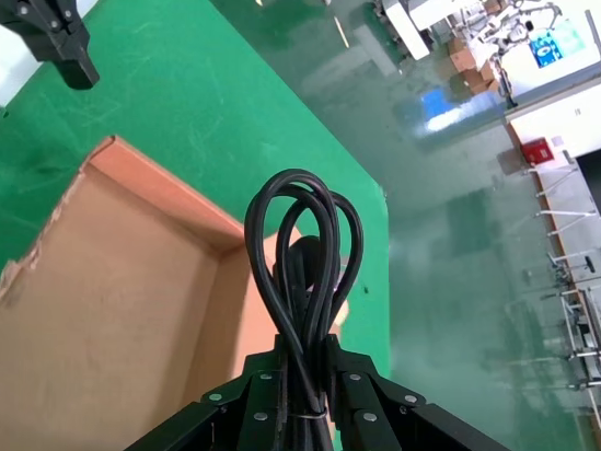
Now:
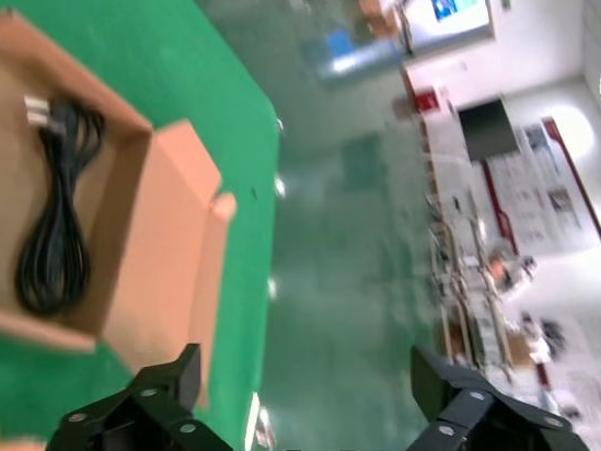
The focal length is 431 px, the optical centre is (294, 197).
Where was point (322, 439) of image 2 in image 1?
out of view
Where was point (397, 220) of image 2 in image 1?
[519, 286]
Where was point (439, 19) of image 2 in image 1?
[542, 66]
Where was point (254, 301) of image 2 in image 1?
hidden
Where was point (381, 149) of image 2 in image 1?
[491, 207]
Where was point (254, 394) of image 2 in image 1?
out of view
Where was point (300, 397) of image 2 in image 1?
out of view
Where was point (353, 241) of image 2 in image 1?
[469, 312]
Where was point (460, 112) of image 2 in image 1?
[579, 160]
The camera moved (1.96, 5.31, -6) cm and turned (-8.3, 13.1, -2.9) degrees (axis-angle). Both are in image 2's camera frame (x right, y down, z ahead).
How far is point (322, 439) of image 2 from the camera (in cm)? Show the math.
Same point in image 1: out of view, so can't triangulate
Depth by eye ≈ 214.5 cm
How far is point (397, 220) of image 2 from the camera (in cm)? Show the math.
Same point in image 1: (519, 286)
Lens distortion: small
With the camera's turn undone = (519, 286) rotated by (8.3, -13.1, 2.9) degrees = (399, 225)
Shift in y = 225 − 220 = 5 px, too small to triangulate
Depth by eye ≈ 448.3 cm
